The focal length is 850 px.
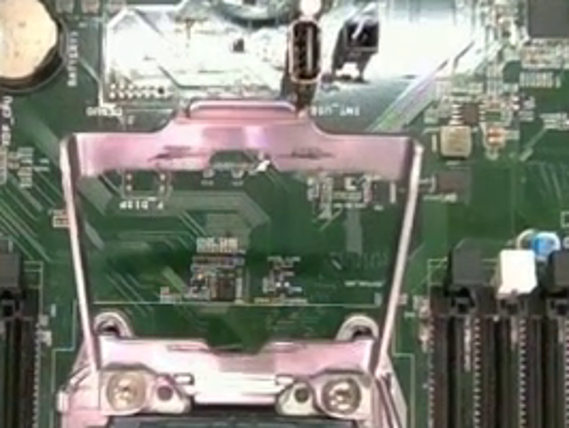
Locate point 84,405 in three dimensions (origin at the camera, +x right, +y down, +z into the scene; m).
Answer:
(-0.044, 0.042, 0.181)

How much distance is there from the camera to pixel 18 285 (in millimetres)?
168

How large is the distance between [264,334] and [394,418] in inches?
1.33

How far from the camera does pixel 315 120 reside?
19.3 cm

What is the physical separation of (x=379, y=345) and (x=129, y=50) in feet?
0.286

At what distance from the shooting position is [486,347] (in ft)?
0.616

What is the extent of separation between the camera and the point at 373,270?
19.1 cm

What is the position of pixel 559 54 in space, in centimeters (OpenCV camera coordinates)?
(6.2, -3.6, 20.1)

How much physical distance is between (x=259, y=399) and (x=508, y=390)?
54mm

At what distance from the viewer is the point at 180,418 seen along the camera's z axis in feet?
0.591

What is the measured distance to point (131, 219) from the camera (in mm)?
189

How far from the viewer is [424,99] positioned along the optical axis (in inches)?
7.76

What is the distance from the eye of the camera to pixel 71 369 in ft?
0.602

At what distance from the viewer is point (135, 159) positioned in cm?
14.3

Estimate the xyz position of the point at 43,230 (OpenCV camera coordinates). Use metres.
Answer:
(-0.054, 0.004, 0.188)

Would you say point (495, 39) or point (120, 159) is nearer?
point (120, 159)

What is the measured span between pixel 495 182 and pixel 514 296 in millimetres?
27

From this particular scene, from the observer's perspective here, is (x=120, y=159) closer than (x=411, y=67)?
Yes

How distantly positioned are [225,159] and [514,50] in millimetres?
71
